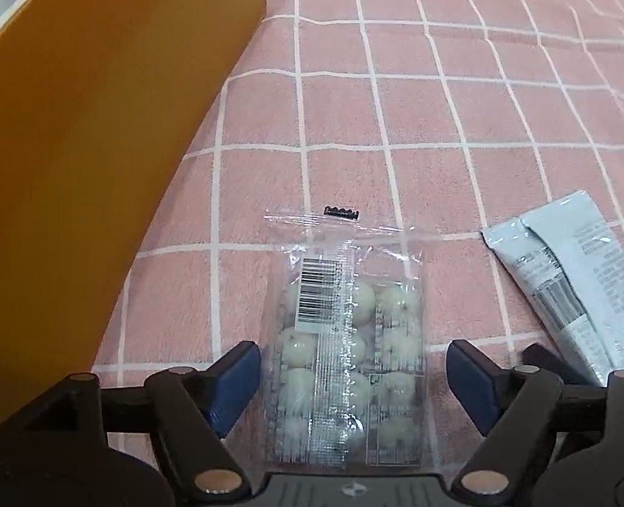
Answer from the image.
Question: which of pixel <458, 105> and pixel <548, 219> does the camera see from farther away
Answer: pixel <458, 105>

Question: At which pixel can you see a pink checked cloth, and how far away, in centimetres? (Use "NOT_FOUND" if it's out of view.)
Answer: <472, 78>, 22.1 cm

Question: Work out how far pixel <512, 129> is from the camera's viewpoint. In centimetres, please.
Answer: 20.8 cm

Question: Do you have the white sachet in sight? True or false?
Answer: true

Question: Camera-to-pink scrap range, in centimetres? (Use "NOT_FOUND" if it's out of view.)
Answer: NOT_FOUND

